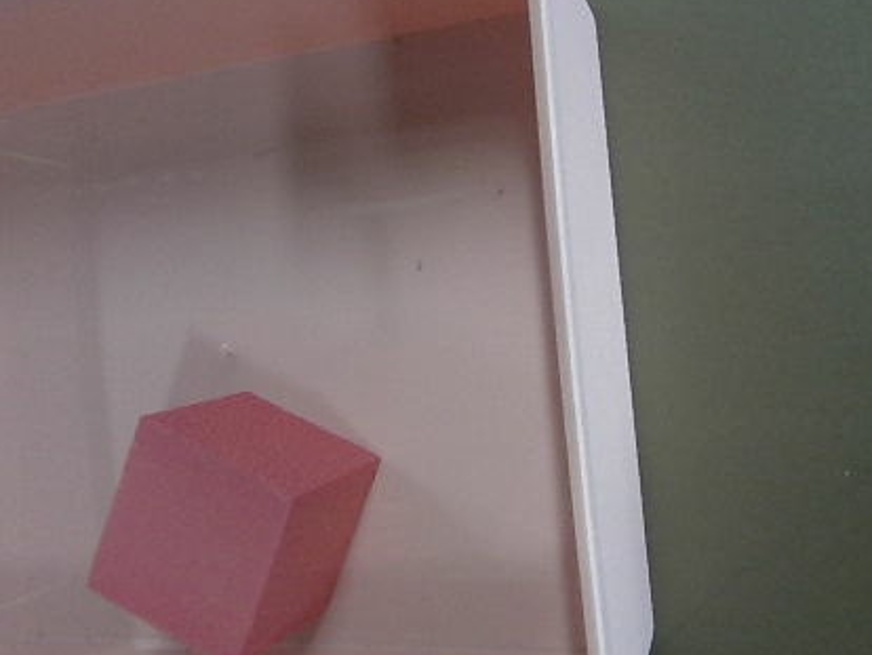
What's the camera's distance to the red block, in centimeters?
30.5cm
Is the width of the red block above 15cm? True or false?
false
